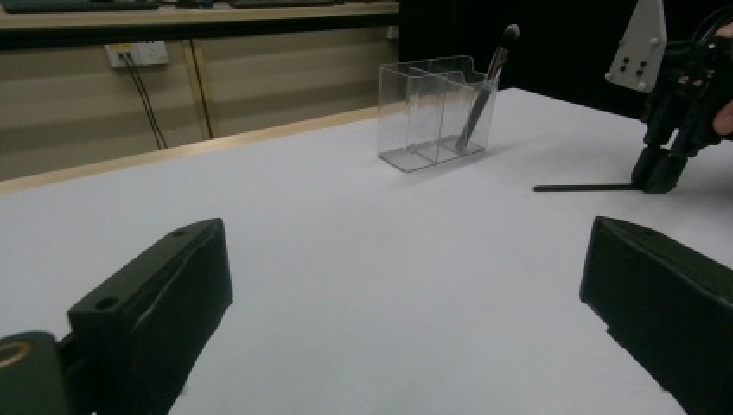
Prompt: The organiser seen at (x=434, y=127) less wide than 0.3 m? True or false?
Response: true

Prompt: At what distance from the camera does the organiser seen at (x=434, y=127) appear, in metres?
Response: 0.390 m

